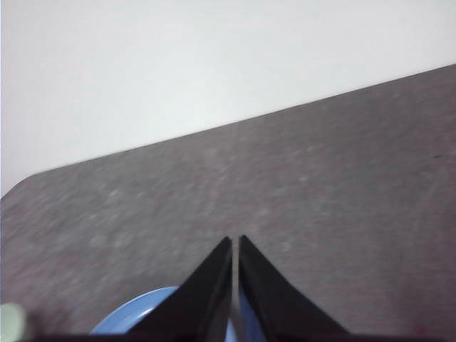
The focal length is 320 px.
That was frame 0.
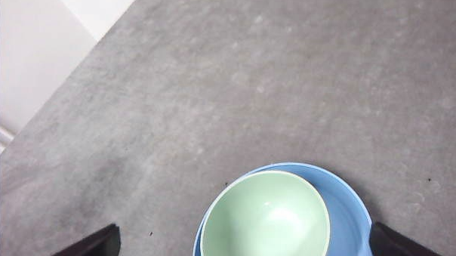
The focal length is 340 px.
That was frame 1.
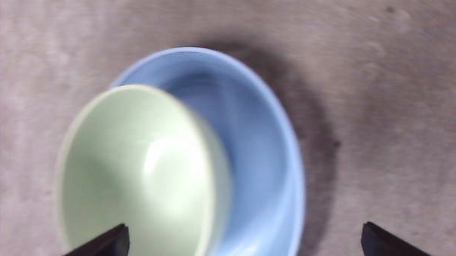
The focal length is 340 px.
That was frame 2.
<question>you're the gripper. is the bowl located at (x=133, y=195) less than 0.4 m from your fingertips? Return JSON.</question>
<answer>{"value": true}</answer>
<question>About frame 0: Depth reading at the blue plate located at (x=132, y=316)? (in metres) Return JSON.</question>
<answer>{"value_m": 0.390}</answer>
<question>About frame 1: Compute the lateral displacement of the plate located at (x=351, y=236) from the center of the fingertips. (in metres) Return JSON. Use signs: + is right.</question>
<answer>{"right_m": 0.111}</answer>
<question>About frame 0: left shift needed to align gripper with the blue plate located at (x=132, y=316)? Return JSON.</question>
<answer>{"value": true}</answer>
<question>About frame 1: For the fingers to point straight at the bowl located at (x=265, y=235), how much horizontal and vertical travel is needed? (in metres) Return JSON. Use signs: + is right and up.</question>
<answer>{"right_m": 0.024, "up_m": -0.161}</answer>
